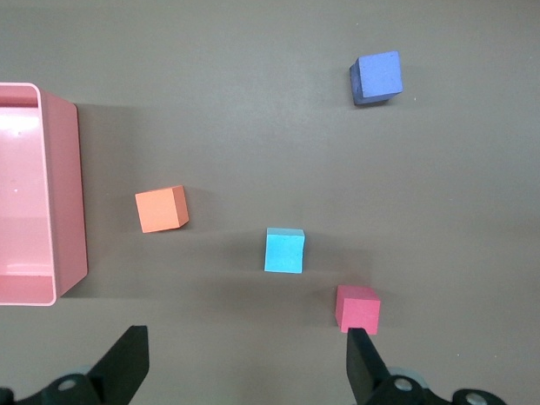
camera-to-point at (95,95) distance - 56cm
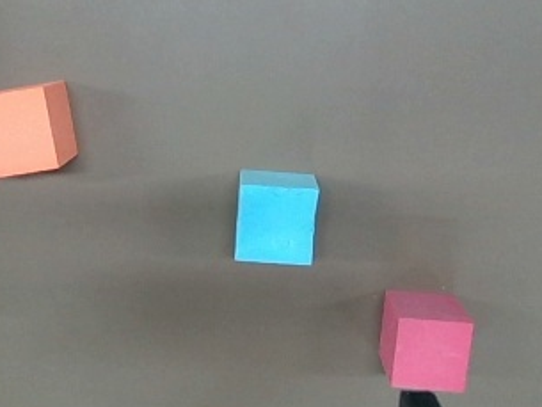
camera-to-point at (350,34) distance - 55cm
